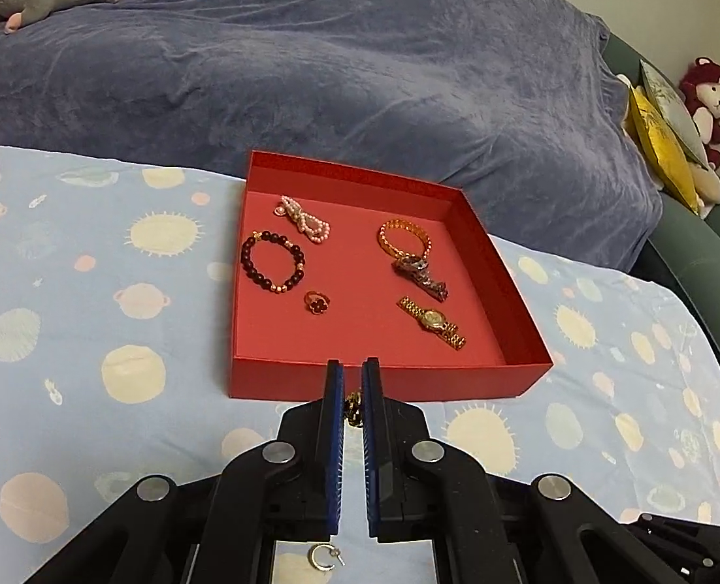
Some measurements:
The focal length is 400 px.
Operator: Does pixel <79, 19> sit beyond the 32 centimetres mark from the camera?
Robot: yes
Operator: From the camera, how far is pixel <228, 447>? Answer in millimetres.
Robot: 225 millimetres
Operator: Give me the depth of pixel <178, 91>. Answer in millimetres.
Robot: 681 millimetres
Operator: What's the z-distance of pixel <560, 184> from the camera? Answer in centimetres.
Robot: 93.2 centimetres
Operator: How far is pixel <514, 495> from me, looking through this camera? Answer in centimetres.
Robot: 6.9 centimetres
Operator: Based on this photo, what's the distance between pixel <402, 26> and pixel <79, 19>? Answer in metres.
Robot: 0.887 metres
